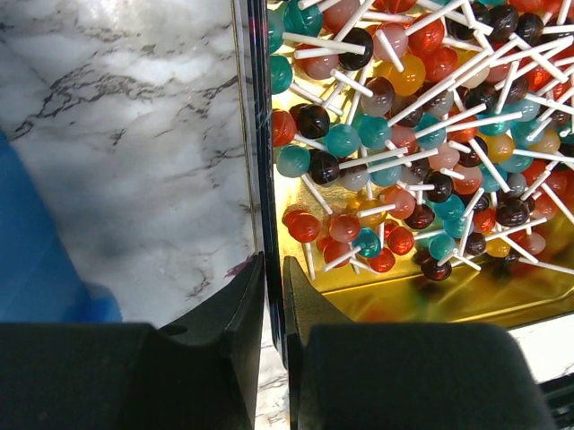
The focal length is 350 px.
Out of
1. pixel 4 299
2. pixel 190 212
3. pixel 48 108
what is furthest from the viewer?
pixel 190 212

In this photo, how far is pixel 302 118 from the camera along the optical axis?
14.2 cm

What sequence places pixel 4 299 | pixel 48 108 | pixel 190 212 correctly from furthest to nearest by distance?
pixel 190 212
pixel 48 108
pixel 4 299

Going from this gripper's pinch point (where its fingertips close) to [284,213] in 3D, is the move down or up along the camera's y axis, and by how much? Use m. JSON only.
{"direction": "up", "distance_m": 0.022}

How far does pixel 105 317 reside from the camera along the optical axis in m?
0.159

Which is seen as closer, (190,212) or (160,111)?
(160,111)

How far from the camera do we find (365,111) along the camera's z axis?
147mm

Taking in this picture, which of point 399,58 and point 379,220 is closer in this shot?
point 399,58

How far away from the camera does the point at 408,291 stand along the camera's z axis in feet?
0.605

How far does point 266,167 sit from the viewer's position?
0.401 feet

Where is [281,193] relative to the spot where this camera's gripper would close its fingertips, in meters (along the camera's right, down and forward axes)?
(0.003, -0.031, 0.011)

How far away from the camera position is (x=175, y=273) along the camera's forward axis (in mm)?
176

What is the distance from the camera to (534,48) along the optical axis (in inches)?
5.61

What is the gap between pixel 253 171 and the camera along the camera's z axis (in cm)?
15.9

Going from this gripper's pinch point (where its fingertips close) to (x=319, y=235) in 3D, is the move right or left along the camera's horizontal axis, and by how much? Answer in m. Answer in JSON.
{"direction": "right", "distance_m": 0.022}

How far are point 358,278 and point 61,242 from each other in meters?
0.144

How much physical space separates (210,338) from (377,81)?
0.390ft

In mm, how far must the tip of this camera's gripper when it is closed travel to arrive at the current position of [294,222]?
22

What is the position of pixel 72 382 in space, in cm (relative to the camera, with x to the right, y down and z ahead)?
(-2.0, 1.5, 3.1)

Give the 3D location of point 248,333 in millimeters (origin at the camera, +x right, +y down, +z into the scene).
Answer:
(-12, 33, 101)

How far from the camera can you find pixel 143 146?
0.470 feet

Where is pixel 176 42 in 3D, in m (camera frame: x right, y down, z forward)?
(-0.042, -0.065, 0.129)

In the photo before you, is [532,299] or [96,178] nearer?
[96,178]

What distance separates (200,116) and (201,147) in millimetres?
13

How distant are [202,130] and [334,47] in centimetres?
6.2

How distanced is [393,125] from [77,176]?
134mm

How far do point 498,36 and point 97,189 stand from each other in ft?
0.571
